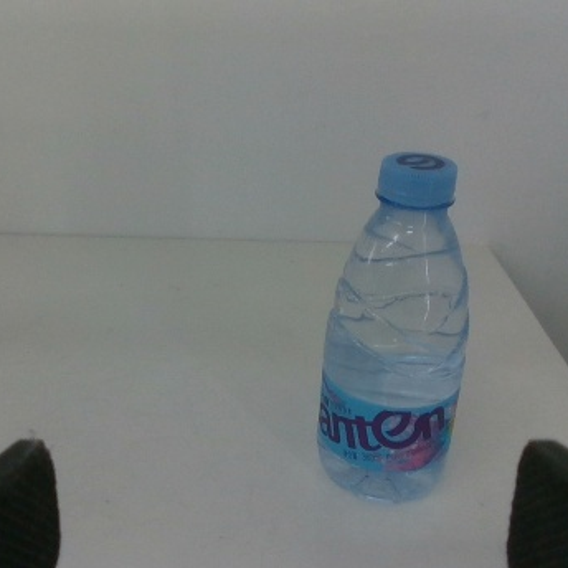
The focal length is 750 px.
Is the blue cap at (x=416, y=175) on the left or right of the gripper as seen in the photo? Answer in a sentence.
The blue cap at (x=416, y=175) is positioned to the gripper's right.
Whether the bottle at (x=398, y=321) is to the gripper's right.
Yes.
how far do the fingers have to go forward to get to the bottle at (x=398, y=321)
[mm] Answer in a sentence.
The axial distance from the jaws to the bottle at (x=398, y=321) is 203 millimetres.
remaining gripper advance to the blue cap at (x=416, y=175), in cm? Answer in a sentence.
Along the tool axis, the blue cap at (x=416, y=175) sits beyond the tool tip by 20.2 centimetres.
